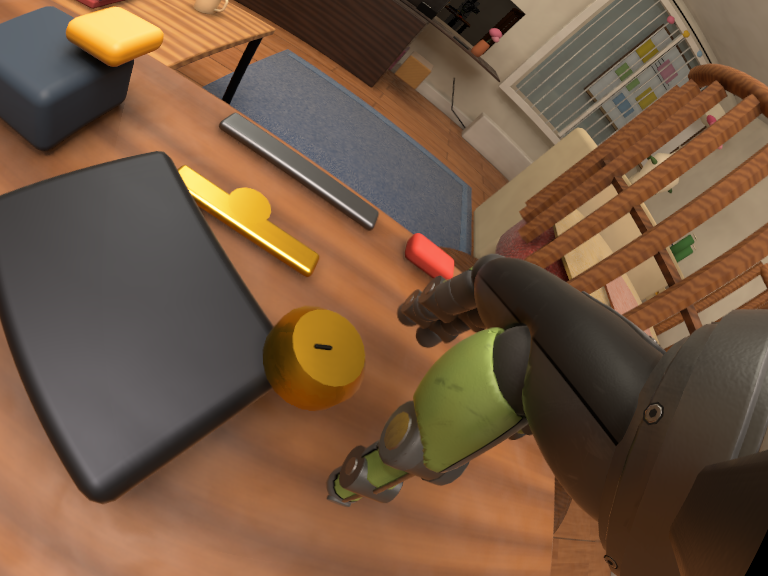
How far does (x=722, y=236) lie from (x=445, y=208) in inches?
99.35

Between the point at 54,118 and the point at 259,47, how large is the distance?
2.347 m

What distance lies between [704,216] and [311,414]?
2.663 ft

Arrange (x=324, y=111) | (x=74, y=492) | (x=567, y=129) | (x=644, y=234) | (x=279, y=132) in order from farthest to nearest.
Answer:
1. (x=567, y=129)
2. (x=324, y=111)
3. (x=279, y=132)
4. (x=644, y=234)
5. (x=74, y=492)

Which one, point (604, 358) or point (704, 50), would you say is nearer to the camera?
point (604, 358)

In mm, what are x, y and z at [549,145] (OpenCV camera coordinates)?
(1761, -1517, 3333)

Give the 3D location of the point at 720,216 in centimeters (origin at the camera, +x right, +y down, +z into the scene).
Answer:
(300.0, -63.7, 215.1)

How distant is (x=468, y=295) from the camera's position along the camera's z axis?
0.476 ft

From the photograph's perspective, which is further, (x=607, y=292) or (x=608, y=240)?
(x=608, y=240)

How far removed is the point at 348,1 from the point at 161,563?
2911mm

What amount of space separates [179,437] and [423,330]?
0.141 metres

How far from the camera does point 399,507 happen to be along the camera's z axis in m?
0.193

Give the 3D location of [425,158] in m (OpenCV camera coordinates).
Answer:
(0.285, -0.891, 2.347)

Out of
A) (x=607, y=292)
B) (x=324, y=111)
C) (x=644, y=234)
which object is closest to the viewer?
(x=644, y=234)

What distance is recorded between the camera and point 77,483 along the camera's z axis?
0.075 meters

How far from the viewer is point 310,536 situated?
15.4 centimetres

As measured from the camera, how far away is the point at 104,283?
0.359ft

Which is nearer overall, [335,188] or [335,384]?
[335,384]

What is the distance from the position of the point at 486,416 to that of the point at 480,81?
12.190 feet

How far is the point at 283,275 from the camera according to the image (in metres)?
0.228

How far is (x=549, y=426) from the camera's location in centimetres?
6.4

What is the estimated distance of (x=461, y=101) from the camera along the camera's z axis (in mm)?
3231

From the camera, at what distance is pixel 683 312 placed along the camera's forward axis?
56.4 centimetres
